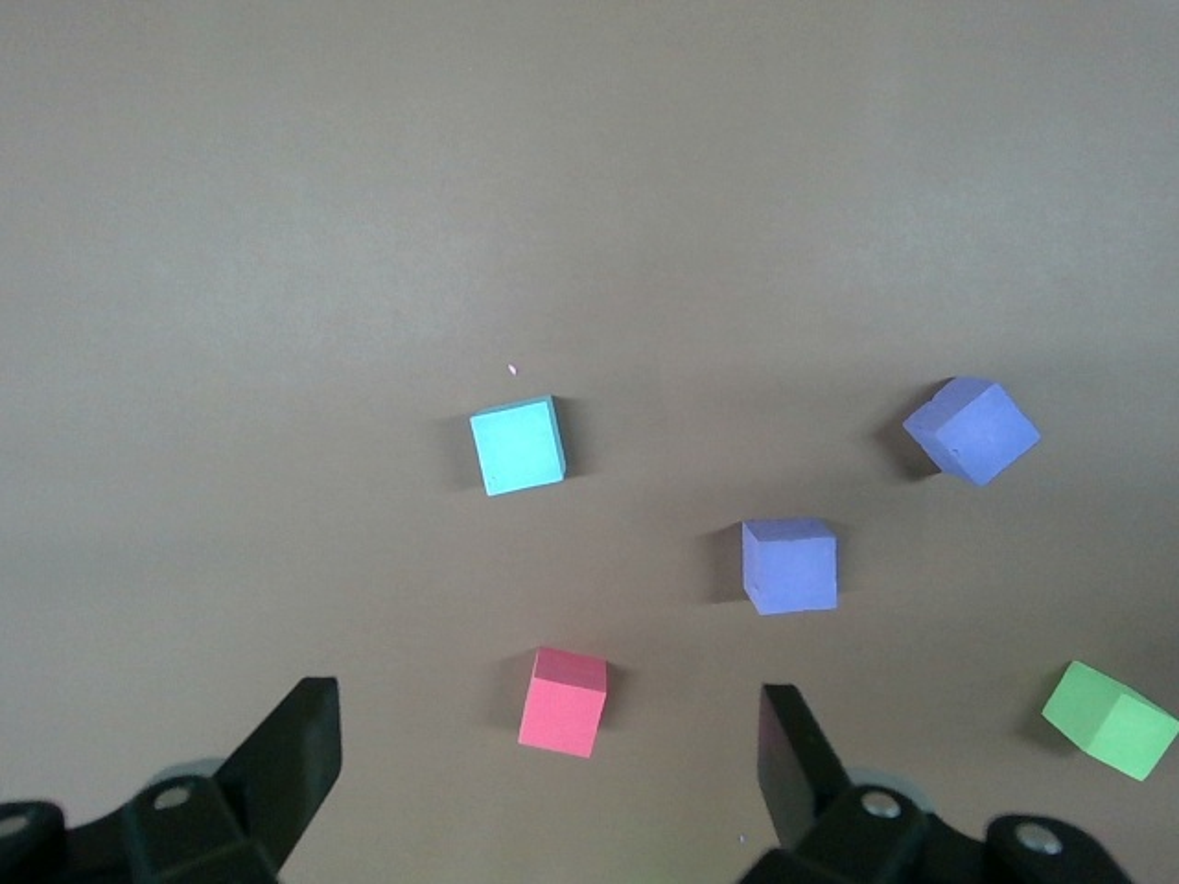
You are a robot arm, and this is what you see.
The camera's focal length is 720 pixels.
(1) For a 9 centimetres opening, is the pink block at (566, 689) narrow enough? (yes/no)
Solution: yes
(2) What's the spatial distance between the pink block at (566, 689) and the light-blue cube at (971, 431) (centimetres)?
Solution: 37.4
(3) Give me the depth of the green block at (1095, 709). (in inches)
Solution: 23.4
